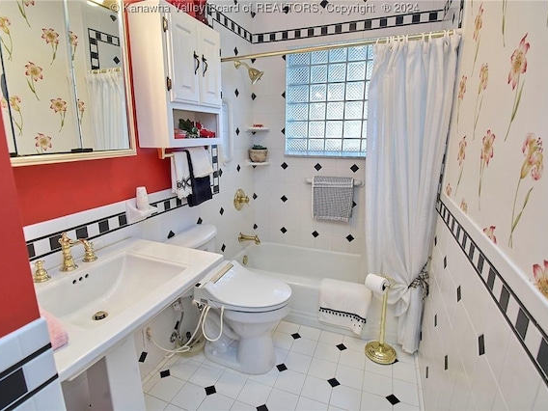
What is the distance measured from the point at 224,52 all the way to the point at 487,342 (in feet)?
7.54

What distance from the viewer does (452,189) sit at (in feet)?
4.96

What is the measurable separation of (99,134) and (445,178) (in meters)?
1.77

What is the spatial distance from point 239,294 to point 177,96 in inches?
43.7

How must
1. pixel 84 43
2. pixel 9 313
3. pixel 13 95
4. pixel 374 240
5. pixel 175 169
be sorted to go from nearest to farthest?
pixel 9 313 → pixel 13 95 → pixel 84 43 → pixel 175 169 → pixel 374 240

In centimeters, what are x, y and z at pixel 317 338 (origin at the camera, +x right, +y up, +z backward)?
(31, -94, -219)

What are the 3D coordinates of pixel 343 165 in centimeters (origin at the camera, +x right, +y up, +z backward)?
(59, 34, -262)

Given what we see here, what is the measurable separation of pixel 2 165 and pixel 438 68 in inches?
78.2

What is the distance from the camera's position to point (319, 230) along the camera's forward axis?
2.82 metres

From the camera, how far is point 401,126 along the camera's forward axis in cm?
189

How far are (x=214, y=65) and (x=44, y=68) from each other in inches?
35.4

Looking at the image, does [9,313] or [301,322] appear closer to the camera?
[9,313]

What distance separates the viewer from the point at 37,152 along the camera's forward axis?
108cm

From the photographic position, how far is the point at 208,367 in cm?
190

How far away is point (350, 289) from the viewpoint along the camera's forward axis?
216 cm

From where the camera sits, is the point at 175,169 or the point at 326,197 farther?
the point at 326,197

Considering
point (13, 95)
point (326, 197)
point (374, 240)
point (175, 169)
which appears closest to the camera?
point (13, 95)

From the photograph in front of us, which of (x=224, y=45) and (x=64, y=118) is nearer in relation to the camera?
(x=64, y=118)

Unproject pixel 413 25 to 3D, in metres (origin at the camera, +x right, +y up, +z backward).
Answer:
(1.02, 1.32, -2.28)

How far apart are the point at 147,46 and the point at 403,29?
188 centimetres

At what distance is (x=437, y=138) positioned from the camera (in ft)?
5.84

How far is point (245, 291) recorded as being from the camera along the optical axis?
1.77 m

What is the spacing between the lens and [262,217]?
2.98 m
